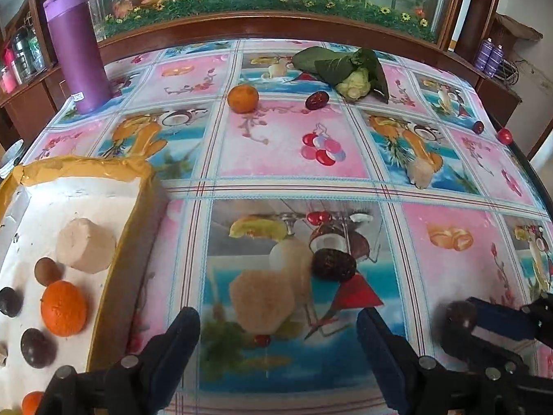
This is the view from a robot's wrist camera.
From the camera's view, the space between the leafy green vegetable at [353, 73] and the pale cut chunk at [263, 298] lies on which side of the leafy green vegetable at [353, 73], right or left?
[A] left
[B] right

A

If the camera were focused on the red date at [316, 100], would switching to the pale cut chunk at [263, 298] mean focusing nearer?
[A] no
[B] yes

B

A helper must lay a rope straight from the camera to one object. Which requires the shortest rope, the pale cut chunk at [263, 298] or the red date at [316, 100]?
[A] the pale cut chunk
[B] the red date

A

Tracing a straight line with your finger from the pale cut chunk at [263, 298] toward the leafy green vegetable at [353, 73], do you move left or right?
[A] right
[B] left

A

